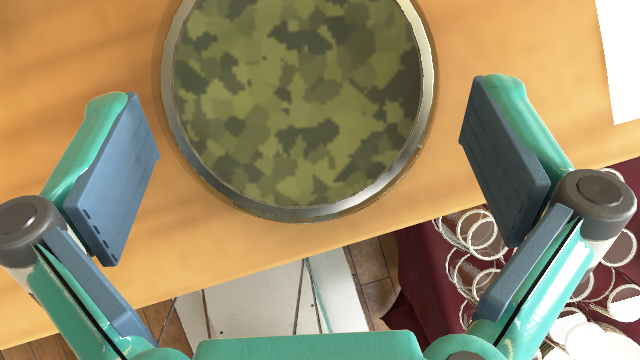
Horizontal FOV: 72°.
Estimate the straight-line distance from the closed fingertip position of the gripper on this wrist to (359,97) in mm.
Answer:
19

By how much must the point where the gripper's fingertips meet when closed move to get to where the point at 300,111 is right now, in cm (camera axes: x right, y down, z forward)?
(-0.2, -0.2, 0.6)

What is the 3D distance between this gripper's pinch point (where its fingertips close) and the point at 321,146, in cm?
1.3

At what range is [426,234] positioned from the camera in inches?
24.44

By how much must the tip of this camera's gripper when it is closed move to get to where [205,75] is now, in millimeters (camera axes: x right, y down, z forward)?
(-32, -13, 4)

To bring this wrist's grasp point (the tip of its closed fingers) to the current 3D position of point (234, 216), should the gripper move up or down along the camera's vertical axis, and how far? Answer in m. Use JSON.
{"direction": "down", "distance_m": 0.035}

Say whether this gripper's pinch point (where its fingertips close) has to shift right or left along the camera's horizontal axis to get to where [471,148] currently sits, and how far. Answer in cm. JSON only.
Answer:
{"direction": "right", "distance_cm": 4.9}

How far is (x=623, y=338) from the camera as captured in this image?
0.602 metres

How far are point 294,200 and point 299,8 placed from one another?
61 millimetres

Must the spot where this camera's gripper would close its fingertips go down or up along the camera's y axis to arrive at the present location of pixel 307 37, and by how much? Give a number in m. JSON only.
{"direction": "up", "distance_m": 0.025}

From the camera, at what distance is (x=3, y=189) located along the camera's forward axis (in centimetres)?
17.6

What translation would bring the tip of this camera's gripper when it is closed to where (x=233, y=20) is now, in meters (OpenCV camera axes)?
(-0.023, -0.030, 0.001)

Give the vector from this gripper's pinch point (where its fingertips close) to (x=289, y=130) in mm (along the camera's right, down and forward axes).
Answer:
(-6, 4, 8)

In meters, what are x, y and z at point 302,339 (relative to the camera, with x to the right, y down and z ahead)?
(-0.003, 0.023, 0.063)

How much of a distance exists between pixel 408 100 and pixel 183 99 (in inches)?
2.83

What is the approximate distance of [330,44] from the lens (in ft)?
0.452

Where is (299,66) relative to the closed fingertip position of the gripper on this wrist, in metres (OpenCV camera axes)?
(-0.003, -0.016, 0.004)

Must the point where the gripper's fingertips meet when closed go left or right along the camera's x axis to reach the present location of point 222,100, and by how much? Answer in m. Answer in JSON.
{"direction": "left", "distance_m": 0.027}

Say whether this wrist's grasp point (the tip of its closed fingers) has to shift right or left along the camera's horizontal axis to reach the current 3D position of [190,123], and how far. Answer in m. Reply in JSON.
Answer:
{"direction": "left", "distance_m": 0.038}

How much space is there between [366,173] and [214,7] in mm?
71
